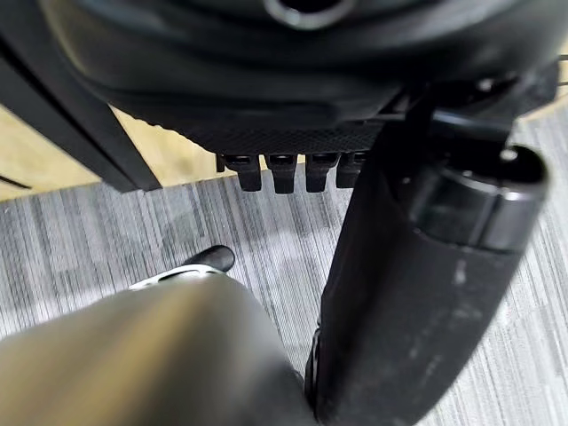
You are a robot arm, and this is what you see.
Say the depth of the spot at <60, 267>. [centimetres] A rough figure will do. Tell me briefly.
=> 57 centimeters.
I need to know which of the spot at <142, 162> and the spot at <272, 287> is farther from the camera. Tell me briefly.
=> The spot at <272, 287> is the more distant one.
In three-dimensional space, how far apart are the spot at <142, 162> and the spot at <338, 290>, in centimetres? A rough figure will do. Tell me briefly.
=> Straight line: 48 centimeters.
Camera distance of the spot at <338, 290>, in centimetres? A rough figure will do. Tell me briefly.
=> It's roughly 7 centimeters from the lens.
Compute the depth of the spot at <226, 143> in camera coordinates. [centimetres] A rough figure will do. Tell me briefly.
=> It's about 8 centimeters away.
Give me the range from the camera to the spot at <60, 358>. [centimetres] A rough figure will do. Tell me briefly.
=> That's 12 centimeters.
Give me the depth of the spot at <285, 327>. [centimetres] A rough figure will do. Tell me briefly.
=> That's 62 centimeters.
